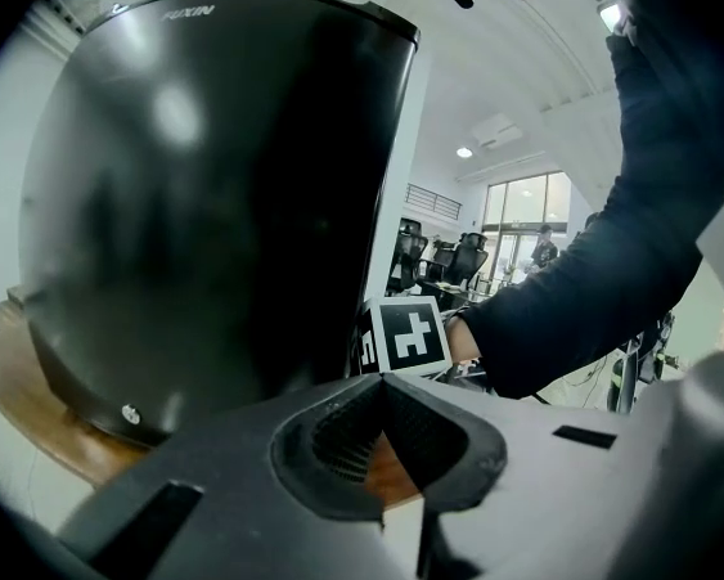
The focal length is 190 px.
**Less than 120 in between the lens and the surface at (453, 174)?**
No.

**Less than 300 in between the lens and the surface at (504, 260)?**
Yes.

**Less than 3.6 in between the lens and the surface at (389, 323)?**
No.

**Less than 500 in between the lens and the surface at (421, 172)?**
Yes.

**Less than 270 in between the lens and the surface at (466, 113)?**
Yes.

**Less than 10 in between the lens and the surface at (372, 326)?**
Yes.

